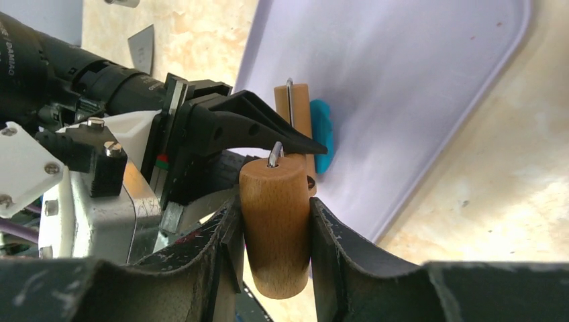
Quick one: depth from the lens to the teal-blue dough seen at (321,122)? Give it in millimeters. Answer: Around 260 mm.
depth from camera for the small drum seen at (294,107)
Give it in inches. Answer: Around 8.9 in.
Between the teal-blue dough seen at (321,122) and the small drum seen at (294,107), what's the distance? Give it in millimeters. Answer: Around 42 mm.
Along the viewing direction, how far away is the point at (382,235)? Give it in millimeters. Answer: Around 273 mm.
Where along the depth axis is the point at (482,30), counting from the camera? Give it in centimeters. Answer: Around 19.4 cm.
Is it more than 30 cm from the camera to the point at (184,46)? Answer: Yes.
